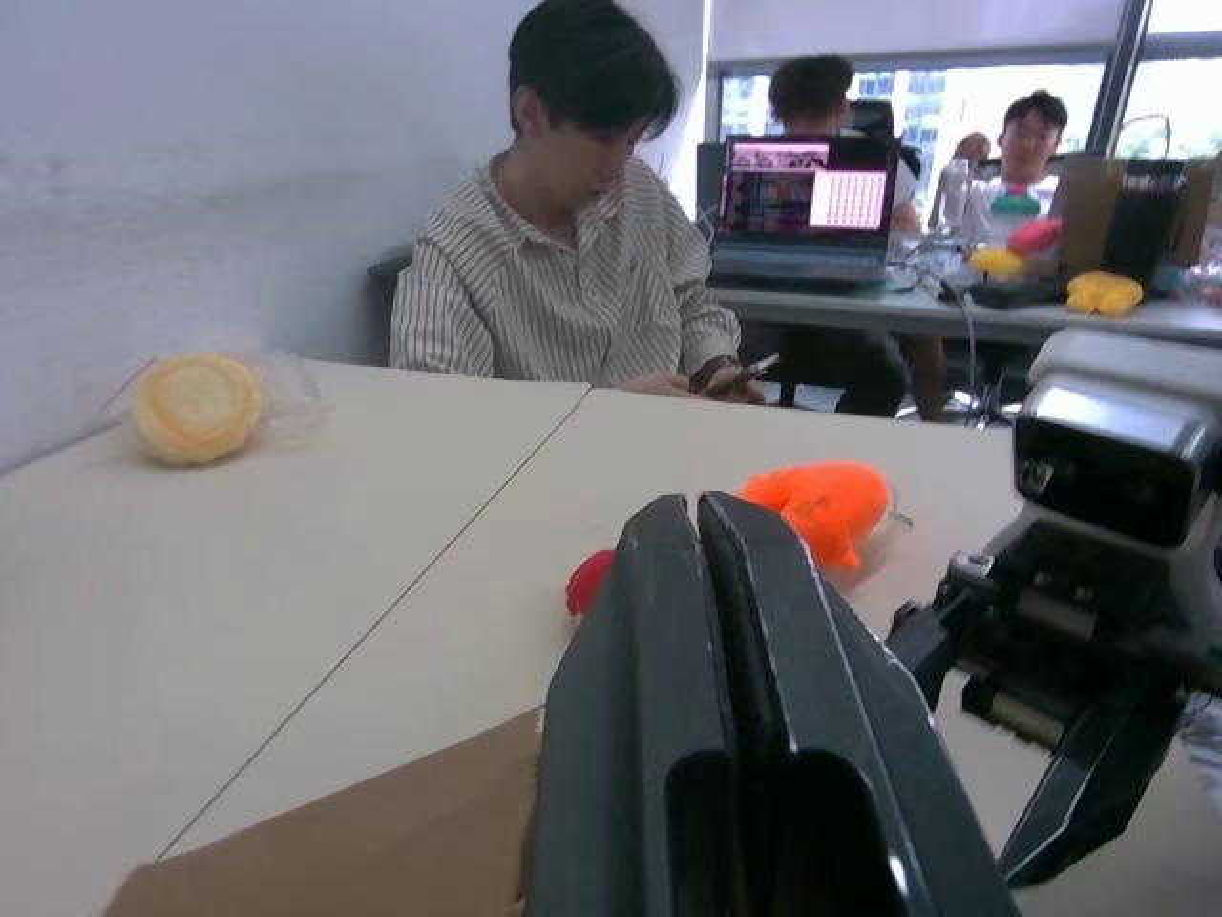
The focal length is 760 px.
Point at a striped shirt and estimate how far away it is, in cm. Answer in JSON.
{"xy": [499, 300], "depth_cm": 100.7}
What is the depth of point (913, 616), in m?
0.24
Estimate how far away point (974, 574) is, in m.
0.23
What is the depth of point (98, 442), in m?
0.70
